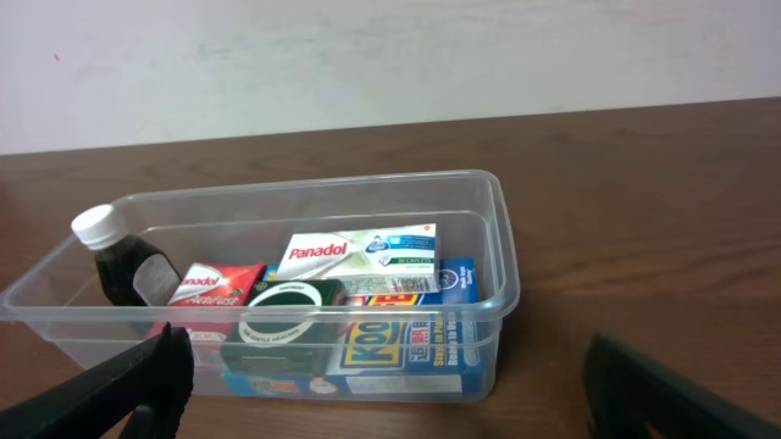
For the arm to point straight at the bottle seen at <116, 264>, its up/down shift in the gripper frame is 8.3 centimeters down.
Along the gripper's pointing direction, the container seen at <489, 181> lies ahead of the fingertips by 18.8 centimeters.
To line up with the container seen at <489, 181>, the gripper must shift right.
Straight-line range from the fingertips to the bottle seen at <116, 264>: 28.5 centimeters.
